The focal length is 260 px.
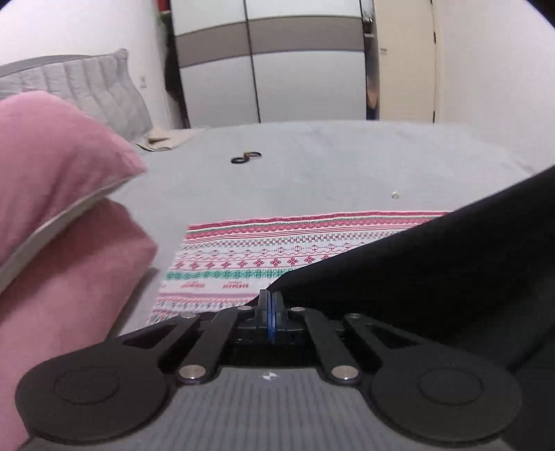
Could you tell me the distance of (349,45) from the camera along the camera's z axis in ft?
4.813

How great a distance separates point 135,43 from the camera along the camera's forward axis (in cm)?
122.0

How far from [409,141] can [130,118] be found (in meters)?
1.340

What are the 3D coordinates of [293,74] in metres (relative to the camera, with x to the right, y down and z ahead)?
(0.192, -1.213, 1.658)

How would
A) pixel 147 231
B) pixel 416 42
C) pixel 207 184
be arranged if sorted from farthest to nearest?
pixel 416 42 → pixel 207 184 → pixel 147 231

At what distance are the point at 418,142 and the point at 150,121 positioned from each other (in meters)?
1.406

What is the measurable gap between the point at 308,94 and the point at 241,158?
4.246ft

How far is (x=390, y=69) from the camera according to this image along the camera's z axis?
191.1cm

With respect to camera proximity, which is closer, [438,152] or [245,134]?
[438,152]

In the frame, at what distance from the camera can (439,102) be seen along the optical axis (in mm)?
2008

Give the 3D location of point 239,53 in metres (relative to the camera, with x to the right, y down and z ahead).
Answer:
(-0.214, -1.378, 1.578)

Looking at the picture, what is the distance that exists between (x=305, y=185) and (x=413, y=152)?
19.62 inches

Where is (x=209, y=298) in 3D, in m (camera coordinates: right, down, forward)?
(-0.086, 0.091, 0.368)

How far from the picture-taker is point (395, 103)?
2101 millimetres

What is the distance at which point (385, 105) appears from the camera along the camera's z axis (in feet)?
6.980

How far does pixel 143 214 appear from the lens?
593mm

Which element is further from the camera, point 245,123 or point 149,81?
point 245,123

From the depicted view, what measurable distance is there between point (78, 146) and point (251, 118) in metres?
1.867

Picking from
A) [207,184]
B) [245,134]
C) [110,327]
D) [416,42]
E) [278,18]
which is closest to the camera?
[110,327]

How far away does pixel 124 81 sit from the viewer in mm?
1083

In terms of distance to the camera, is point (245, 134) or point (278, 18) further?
point (278, 18)

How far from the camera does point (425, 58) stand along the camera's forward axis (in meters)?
1.767

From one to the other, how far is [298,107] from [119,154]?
71.48 inches
